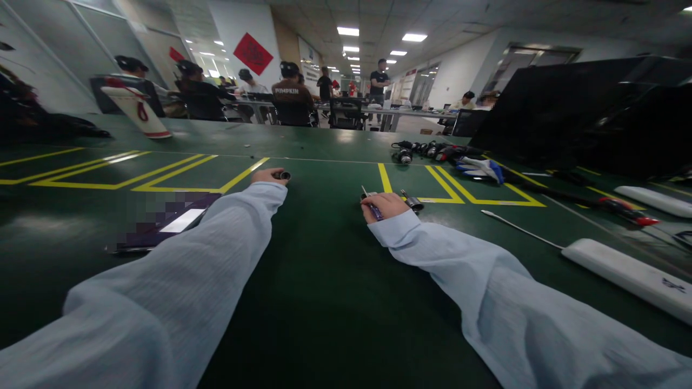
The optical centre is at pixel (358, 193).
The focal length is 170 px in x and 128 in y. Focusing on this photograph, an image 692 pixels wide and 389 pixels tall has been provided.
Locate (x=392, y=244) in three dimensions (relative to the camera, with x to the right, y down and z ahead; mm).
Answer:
(49, 97, 242)

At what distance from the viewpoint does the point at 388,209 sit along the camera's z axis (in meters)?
0.251

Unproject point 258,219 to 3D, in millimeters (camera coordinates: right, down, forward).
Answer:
(-160, 55, 270)

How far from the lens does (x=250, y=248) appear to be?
229 mm

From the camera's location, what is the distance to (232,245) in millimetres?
216

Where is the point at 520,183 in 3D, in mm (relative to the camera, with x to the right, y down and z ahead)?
(518, -41, 536)

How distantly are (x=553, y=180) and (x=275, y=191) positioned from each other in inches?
33.96

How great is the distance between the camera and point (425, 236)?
22.4 centimetres

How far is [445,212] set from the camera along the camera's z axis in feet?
1.235

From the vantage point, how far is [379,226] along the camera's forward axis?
0.247 m

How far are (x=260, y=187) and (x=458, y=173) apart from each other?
59.3 cm

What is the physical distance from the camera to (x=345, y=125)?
2456 millimetres

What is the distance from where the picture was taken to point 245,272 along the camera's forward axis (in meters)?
0.208

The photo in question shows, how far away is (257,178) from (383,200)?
0.275m

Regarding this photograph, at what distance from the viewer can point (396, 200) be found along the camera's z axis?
273mm
